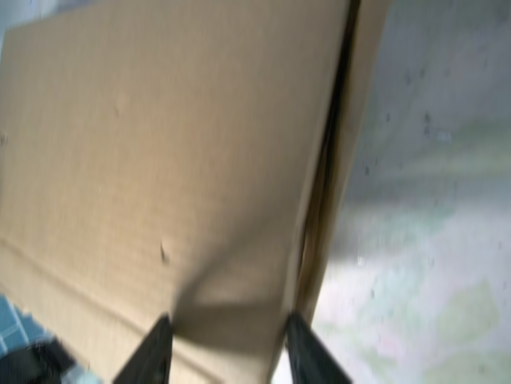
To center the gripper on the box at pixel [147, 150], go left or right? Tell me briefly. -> My answer: left.
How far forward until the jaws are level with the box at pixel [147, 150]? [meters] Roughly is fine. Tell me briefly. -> 0.04 m forward.
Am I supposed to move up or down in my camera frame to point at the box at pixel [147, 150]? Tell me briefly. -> Go up.
